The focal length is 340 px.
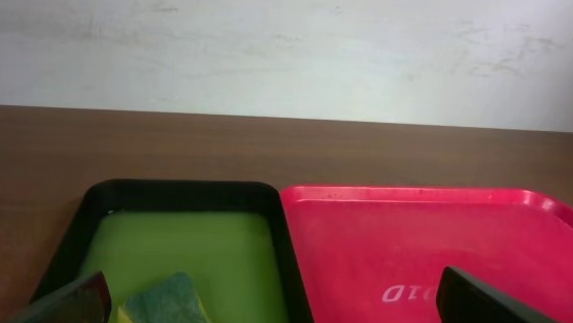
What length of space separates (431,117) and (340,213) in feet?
1.392

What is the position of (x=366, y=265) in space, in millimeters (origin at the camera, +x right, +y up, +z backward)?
(80, -105, -336)

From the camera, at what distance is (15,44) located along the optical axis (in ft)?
1.643

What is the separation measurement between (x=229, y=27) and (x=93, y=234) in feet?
1.275

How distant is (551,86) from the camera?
0.741 meters

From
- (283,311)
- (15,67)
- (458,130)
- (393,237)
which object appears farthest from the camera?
(458,130)

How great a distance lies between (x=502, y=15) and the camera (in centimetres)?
63.6

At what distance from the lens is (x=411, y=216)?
16.67 inches

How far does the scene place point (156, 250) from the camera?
1.004 feet

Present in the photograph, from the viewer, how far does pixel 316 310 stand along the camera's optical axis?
283 mm

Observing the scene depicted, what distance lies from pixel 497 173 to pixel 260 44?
45.5 cm

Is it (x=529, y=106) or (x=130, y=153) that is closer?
(x=130, y=153)

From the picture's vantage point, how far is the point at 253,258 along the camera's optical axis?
0.316 m

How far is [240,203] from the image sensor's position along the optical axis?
0.367 meters

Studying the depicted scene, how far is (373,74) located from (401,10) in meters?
0.116

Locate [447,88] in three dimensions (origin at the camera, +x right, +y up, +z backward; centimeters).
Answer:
(32.8, 14.9, -69.2)

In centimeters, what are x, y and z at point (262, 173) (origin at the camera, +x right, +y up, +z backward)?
(-3.4, -1.7, -46.2)

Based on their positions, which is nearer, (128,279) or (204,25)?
(128,279)

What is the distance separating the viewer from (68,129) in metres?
0.497

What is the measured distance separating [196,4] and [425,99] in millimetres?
473

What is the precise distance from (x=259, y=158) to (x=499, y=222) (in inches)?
13.16

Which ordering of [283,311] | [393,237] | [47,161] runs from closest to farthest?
[283,311]
[393,237]
[47,161]
